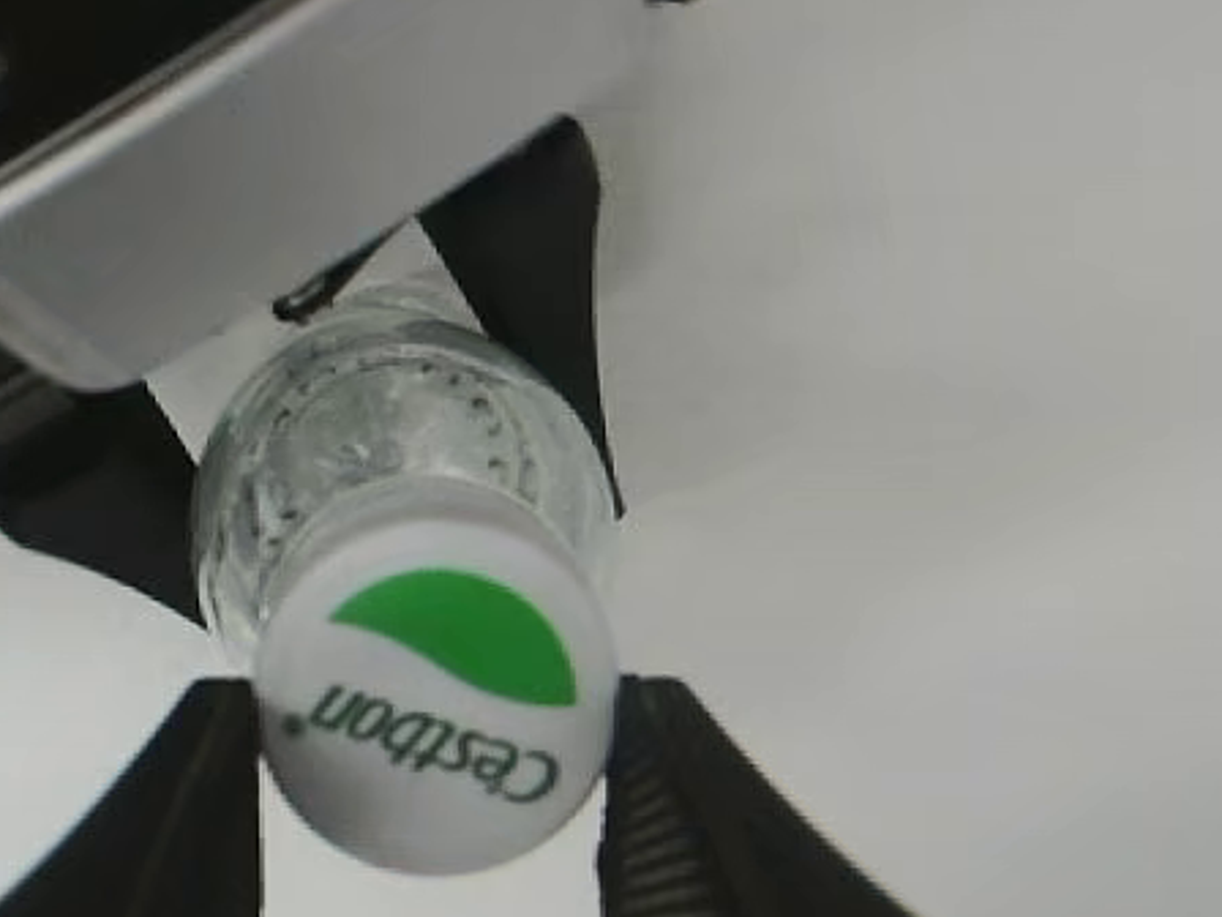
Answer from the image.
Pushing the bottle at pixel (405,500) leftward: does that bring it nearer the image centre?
no
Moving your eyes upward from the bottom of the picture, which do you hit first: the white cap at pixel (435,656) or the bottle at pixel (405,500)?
the white cap
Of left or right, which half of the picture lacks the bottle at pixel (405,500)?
right
